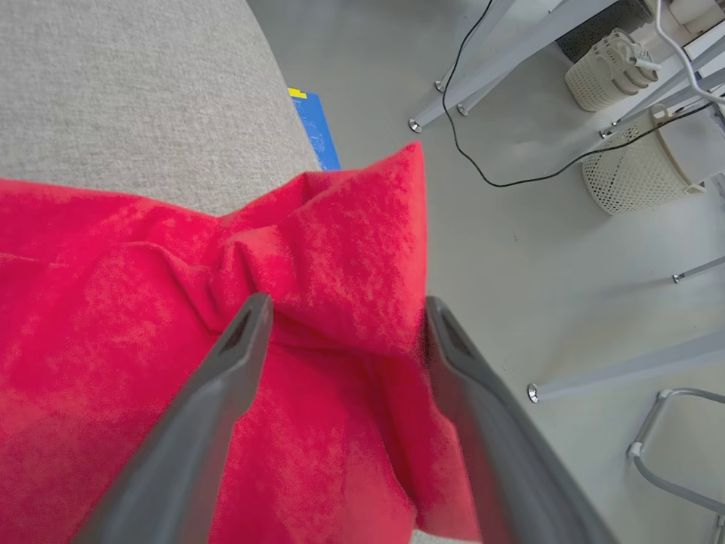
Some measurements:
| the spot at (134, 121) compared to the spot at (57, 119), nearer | The spot at (57, 119). |
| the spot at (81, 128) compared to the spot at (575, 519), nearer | The spot at (575, 519). |
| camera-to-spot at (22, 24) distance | 0.14 metres. |
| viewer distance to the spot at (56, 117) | 0.14 metres. |
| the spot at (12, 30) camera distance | 0.14 metres. |
